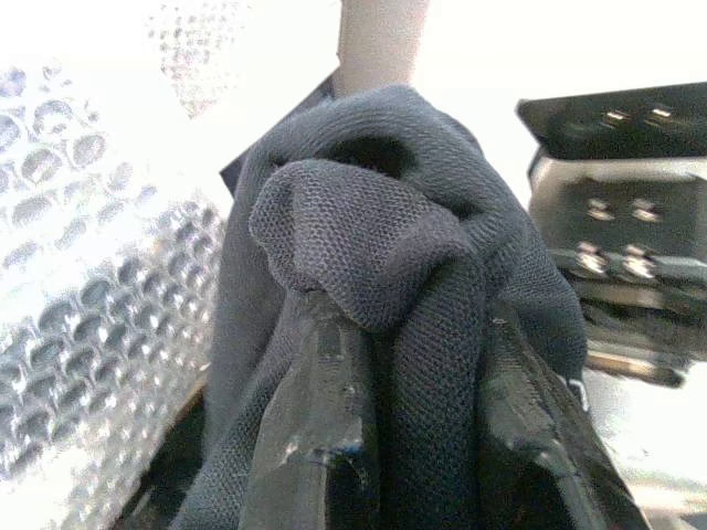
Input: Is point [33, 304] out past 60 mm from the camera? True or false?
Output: true
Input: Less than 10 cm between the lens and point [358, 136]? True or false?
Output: true
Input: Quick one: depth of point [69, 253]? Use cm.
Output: 10.8 cm, roughly.
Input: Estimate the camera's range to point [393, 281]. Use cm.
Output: Point [393, 281] sits about 7.1 cm away.
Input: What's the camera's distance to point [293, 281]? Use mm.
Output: 81 mm.
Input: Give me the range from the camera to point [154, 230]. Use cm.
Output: Maybe 12.5 cm.
